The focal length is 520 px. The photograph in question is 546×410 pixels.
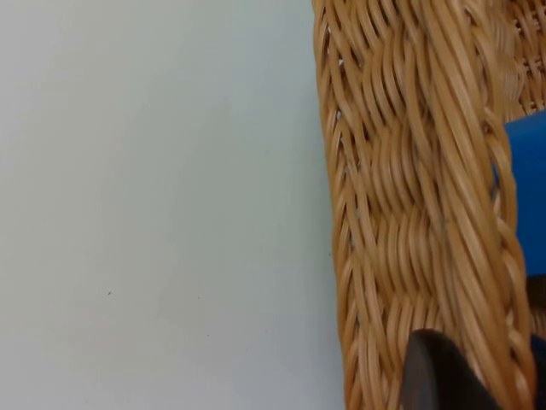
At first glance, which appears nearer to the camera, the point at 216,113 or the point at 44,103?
the point at 44,103

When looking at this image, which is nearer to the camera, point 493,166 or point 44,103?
point 493,166

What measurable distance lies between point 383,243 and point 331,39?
0.073m

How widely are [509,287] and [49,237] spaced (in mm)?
200

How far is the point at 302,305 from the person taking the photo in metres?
0.315

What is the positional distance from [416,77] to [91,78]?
192 millimetres

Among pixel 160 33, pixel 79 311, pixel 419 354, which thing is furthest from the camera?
pixel 160 33

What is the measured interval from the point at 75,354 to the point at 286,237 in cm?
13.7

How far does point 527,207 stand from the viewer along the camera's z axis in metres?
0.177

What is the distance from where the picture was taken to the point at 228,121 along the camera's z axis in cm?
31.8

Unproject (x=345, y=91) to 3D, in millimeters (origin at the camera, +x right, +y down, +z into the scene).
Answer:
(23, -41, 173)

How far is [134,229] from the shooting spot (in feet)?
0.868

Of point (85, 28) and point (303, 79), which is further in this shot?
point (303, 79)

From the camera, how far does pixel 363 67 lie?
0.168 metres

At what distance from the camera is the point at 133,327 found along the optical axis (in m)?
0.252

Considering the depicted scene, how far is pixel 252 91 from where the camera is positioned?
0.335 meters

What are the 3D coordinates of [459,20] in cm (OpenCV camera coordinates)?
(4.3, -4.5, 12.3)

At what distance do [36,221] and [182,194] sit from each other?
7.6 cm

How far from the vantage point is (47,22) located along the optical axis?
0.267 metres

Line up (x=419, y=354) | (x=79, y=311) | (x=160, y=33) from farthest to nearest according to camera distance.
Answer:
(x=160, y=33), (x=79, y=311), (x=419, y=354)

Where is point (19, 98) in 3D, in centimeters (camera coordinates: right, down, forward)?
(-12.1, -5.5, 24.9)

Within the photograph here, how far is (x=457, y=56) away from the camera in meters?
0.120

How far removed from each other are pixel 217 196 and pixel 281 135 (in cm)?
7.0
